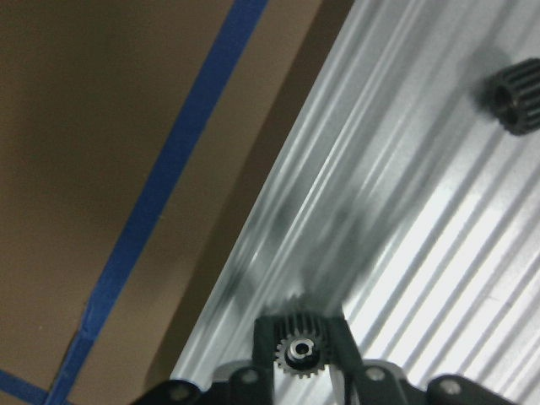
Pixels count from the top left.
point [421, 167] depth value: 5.5 inches
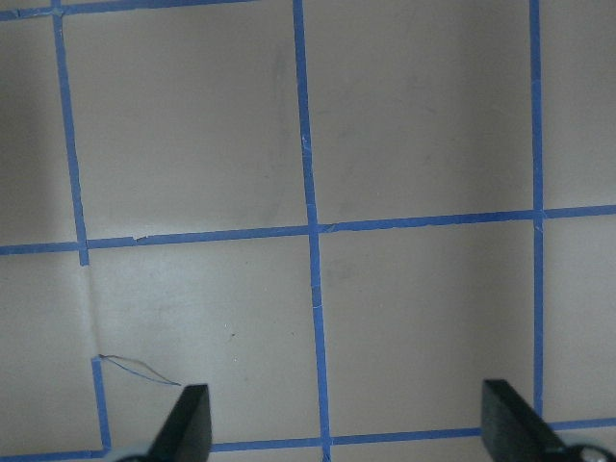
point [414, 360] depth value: 19.5 inches
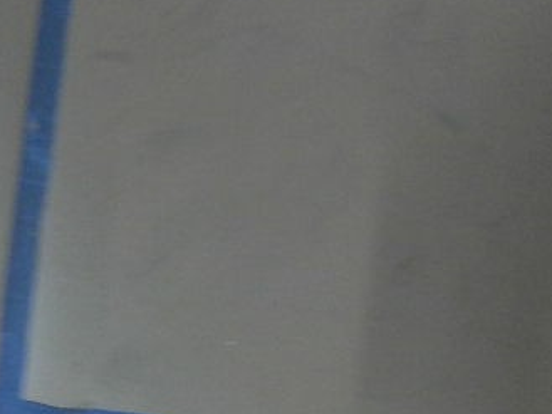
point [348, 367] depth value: 10.3 inches
